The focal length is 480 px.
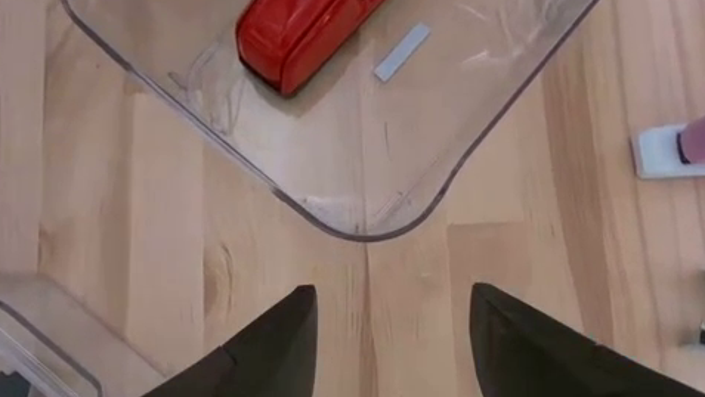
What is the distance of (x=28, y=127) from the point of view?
278 millimetres

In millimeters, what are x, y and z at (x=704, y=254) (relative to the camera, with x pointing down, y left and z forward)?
(33, -208, 280)

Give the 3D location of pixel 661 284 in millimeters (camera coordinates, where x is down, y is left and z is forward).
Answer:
(50, -180, 276)

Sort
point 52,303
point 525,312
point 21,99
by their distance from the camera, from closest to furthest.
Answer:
point 525,312 → point 52,303 → point 21,99

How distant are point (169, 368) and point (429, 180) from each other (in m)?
0.180

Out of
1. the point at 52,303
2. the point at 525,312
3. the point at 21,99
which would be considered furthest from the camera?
the point at 21,99

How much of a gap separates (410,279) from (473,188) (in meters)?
0.066

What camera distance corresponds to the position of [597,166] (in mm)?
287

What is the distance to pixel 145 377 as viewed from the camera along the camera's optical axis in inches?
10.04

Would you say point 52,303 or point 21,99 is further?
point 21,99

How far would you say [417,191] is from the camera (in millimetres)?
280

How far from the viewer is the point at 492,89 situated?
0.962 feet

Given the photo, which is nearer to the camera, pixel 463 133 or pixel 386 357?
pixel 386 357

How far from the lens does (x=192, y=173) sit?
0.277 m

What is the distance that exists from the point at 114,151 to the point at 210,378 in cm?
25.2

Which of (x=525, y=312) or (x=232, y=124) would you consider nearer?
(x=525, y=312)

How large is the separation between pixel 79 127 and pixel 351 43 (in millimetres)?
167

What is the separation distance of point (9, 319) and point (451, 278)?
20.9cm

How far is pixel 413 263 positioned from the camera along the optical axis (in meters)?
0.272

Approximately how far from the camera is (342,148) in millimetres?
283

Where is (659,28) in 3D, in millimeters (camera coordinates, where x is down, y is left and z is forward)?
(-107, -193, 305)

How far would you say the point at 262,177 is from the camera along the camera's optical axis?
0.912 feet
